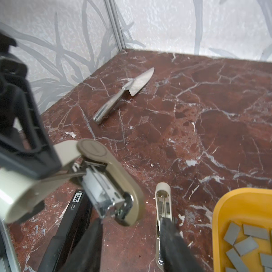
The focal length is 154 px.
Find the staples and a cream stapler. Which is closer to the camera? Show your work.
Staples: at (244, 245), depth ≈ 20.8 cm
Cream stapler: at (113, 165), depth ≈ 11.7 cm
Compare the depths: 11.7 < 20.8
Closer to the camera: cream stapler
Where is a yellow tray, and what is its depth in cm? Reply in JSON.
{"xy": [223, 202], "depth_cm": 19.4}
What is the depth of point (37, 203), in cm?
8.1
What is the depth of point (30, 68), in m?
0.571
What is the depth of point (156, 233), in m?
0.250
